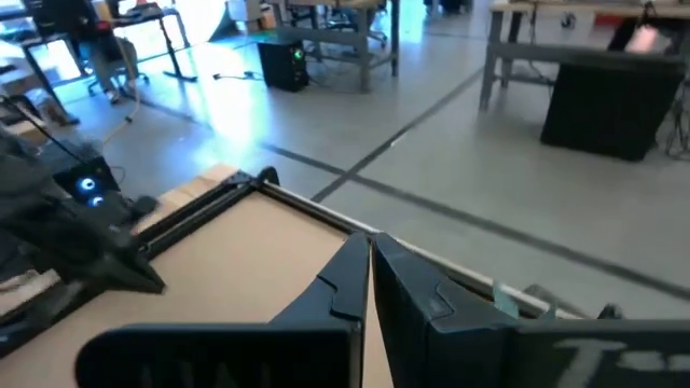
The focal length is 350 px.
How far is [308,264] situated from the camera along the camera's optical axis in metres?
0.637

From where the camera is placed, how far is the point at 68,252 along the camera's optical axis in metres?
0.393

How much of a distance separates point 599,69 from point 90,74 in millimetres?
5123

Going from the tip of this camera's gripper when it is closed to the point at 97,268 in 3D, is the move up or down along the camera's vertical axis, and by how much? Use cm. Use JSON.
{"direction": "down", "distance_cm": 7.2}

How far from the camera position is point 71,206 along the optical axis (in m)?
0.403

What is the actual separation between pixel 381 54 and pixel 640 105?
2483 millimetres

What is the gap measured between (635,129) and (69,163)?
3342 millimetres

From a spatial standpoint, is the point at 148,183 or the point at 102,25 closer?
the point at 148,183

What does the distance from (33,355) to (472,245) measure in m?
1.725

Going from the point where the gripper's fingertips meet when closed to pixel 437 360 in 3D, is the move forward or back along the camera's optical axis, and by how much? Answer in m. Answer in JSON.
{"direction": "back", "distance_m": 0.052}

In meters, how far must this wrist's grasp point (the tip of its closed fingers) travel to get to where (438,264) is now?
0.510

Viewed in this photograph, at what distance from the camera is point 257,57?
4831 millimetres

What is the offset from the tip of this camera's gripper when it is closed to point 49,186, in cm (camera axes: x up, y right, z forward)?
(2.3, -34.2, 28.3)

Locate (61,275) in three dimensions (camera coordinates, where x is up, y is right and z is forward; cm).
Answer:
(-9.6, -32.1, 39.8)

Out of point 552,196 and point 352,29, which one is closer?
point 552,196

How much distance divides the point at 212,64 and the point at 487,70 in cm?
359.3

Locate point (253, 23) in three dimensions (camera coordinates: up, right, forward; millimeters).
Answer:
(2663, -1419, 5558)

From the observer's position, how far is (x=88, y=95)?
4.429 m

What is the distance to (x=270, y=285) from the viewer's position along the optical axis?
608mm

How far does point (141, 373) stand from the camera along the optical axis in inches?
1.36

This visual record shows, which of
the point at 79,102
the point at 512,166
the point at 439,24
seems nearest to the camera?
the point at 512,166

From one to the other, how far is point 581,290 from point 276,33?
375.1 cm

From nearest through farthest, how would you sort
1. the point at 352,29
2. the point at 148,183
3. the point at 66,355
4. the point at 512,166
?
the point at 66,355 → the point at 512,166 → the point at 148,183 → the point at 352,29

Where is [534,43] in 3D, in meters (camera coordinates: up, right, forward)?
(1.124, 1.452, 2.662)

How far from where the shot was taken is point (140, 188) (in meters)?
2.568

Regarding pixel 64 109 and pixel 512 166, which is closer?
pixel 512 166

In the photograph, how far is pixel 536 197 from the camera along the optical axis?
6.824 ft
